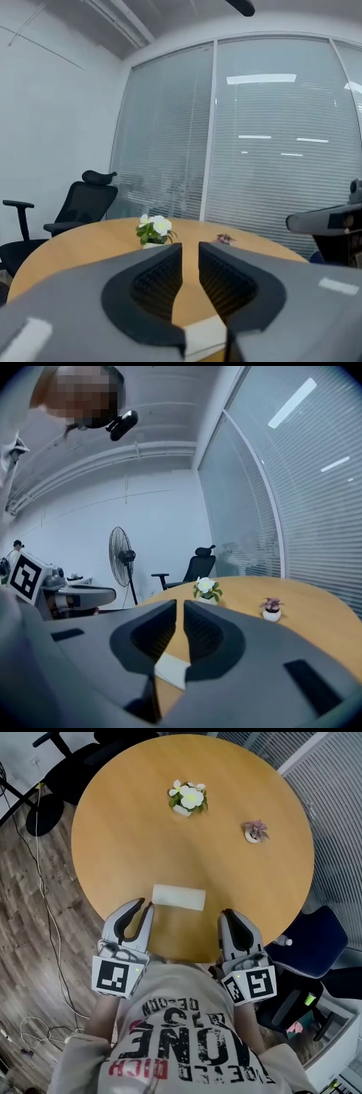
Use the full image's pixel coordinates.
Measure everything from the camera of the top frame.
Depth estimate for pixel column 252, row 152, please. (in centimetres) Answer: 84.5 cm
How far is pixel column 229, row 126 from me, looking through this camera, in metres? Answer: 0.916 m
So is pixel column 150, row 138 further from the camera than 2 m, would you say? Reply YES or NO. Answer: NO
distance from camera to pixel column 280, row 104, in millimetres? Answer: 755 mm
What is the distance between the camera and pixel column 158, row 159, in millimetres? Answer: 1179 mm
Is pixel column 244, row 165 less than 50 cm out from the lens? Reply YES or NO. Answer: NO
